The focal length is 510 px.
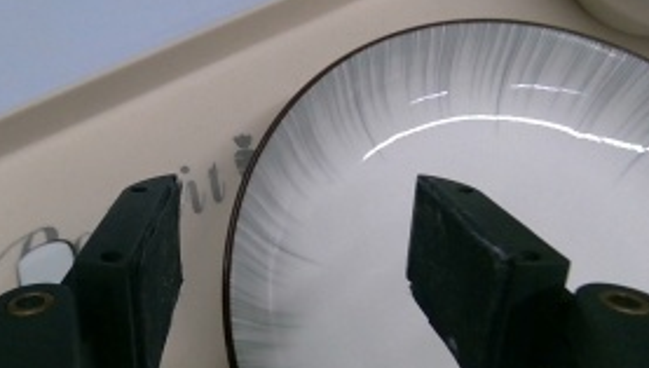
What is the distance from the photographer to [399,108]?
190 mm

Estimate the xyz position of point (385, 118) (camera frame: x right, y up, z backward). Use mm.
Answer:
(21, 23, -187)

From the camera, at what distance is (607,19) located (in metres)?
0.235

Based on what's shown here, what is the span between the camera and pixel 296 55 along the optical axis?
0.197 meters

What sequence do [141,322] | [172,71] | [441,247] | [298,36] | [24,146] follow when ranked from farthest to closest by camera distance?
[298,36], [172,71], [24,146], [441,247], [141,322]

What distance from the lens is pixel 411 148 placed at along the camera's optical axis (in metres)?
0.190

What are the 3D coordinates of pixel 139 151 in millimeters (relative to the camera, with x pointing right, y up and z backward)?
(-63, 11, -167)

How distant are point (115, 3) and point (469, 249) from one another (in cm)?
17.1

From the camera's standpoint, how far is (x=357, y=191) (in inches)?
7.02

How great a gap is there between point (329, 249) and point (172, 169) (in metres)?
0.058

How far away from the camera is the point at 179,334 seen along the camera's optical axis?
0.474 feet

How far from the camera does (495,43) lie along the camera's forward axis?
19.5cm

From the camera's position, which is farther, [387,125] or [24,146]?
[387,125]

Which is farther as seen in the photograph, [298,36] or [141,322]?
[298,36]

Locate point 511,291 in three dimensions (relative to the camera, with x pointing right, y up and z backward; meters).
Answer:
(0.028, -0.016, -0.078)

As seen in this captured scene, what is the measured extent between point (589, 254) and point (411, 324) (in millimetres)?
72

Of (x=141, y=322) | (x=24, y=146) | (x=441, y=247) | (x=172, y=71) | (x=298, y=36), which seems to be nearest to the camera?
(x=141, y=322)

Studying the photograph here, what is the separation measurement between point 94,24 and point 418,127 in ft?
0.420

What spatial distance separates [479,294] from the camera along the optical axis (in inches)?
3.33

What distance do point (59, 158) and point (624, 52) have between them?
0.196 m

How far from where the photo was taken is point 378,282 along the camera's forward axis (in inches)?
6.51

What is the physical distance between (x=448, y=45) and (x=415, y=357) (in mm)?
109

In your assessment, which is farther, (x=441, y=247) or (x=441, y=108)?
(x=441, y=108)
